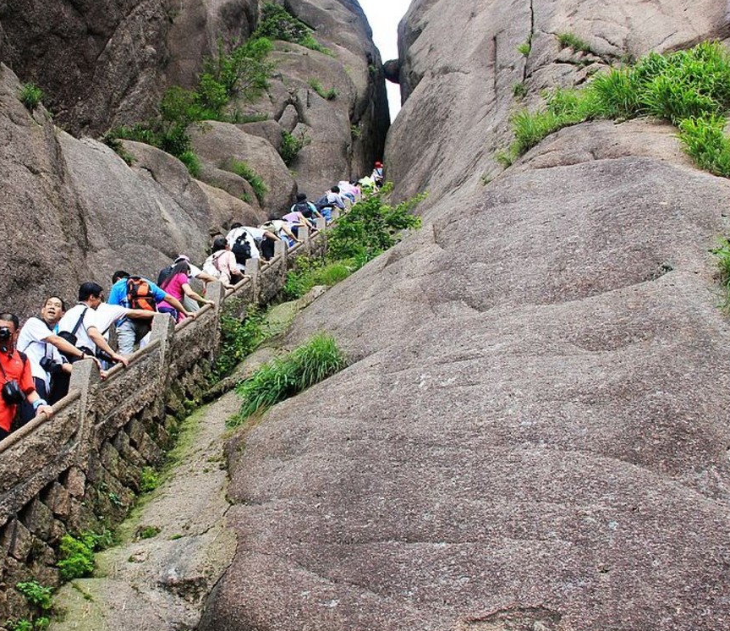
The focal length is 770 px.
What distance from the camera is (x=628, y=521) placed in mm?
5264

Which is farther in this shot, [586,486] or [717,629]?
[586,486]

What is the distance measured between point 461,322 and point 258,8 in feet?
108

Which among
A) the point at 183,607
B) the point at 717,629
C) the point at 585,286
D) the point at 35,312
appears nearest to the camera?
the point at 717,629

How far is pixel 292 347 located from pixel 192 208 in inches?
415

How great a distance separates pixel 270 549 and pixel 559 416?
2.60 meters

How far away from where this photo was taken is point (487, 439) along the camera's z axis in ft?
21.0

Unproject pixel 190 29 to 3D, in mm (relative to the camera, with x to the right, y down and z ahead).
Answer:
(-6493, -10669, 28726)

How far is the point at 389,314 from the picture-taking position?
9.61 m

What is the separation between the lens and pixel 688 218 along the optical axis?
27.3 ft

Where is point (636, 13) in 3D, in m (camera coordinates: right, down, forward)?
(5.51, -6.12, 15.73)

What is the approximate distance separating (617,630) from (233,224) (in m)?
19.0

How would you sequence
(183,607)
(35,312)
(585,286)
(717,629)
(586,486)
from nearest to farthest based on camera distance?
(717,629) → (586,486) → (183,607) → (585,286) → (35,312)

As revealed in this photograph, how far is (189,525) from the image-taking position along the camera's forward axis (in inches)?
315

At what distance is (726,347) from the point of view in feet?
21.1

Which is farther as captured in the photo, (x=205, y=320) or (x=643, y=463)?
(x=205, y=320)

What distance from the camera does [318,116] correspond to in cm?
3338

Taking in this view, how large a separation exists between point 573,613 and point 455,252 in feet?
19.0

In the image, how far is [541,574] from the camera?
5127 mm

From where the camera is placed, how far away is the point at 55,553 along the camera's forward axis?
7.49 metres

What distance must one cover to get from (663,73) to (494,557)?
9.07 meters

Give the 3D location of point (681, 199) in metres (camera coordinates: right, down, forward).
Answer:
(3.52, -1.29, 8.64)

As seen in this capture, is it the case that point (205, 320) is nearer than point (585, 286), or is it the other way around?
point (585, 286)
